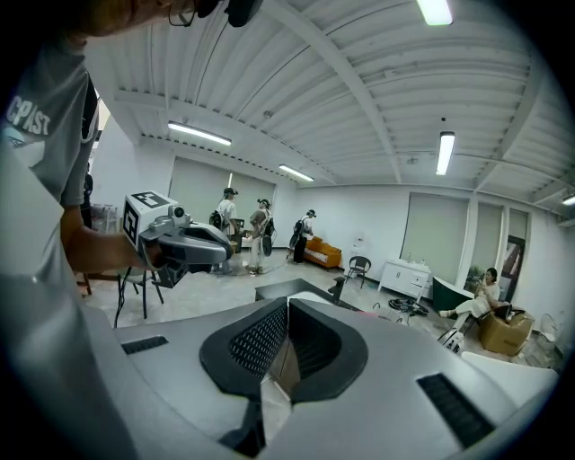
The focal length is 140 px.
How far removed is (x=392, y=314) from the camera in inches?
50.20

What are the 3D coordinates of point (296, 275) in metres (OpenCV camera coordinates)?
(0.209, 1.044, 3.077)

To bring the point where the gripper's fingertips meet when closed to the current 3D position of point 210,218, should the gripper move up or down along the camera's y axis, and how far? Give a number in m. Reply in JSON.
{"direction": "up", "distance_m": 0.260}

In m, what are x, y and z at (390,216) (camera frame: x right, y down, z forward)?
(2.683, -0.359, 3.022)

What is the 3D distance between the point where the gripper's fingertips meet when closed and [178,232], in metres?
0.183

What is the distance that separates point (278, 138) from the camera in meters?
2.421

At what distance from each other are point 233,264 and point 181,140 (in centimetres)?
341.8

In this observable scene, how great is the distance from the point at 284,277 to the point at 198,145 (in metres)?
4.019

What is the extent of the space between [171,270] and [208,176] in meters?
4.309

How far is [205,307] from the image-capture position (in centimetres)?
142.8

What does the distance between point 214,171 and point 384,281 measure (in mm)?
5401

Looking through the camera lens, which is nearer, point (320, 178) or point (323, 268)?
point (323, 268)

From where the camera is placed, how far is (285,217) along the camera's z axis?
525.0cm

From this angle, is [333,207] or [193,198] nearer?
[193,198]

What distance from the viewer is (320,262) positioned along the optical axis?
12.410 ft

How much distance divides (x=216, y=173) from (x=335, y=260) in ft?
14.461

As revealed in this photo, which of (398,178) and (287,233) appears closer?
(398,178)

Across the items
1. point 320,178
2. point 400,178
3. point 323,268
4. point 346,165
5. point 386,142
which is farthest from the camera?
point 320,178

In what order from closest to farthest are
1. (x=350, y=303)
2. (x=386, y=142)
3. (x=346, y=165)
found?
(x=386, y=142)
(x=350, y=303)
(x=346, y=165)

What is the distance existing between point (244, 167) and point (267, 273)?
3.298 meters

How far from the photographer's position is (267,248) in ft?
9.335

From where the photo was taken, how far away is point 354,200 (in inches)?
147.48

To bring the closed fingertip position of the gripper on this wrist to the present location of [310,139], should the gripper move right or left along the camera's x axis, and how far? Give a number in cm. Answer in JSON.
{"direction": "right", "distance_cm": 45.2}

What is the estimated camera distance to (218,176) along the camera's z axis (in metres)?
3.704

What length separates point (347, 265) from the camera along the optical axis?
3744 mm

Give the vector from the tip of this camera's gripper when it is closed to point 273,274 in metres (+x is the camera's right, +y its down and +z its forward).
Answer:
(-0.291, 0.912, 2.796)

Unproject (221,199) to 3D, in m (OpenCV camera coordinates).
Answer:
(-2.010, -0.975, 3.867)
